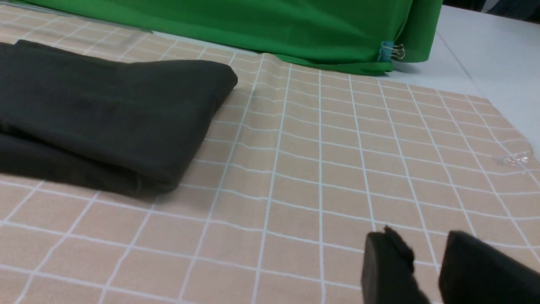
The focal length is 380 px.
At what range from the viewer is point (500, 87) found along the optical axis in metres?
0.710

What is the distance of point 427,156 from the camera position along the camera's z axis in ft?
1.522

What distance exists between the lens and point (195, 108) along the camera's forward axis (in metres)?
0.416

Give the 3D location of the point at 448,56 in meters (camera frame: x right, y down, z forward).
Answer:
(0.367, -0.221, 0.828)

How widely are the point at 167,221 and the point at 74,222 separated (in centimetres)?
6.9

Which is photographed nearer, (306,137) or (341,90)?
(306,137)

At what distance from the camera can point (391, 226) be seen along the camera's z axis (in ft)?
1.156

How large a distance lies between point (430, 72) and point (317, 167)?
0.434 m

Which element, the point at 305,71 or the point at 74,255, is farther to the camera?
the point at 305,71

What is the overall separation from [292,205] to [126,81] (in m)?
0.252

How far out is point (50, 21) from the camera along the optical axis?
610mm

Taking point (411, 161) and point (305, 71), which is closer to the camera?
point (411, 161)

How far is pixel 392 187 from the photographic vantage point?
0.402 meters

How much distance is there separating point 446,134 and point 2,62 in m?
0.564

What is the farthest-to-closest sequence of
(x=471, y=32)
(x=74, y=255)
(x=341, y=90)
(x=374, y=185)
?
(x=471, y=32), (x=341, y=90), (x=374, y=185), (x=74, y=255)

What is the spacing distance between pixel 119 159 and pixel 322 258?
18.9cm

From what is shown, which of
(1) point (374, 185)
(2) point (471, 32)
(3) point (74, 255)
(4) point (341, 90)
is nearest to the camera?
(3) point (74, 255)

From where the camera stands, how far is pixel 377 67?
2.173ft

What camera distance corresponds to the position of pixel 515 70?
2.661ft

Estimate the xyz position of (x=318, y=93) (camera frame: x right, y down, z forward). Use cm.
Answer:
(5.9, -9.5, 56.1)

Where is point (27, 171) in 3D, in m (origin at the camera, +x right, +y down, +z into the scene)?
(-0.212, 0.011, 0.325)

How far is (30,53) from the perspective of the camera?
18.98 inches

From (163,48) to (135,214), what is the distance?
0.363m
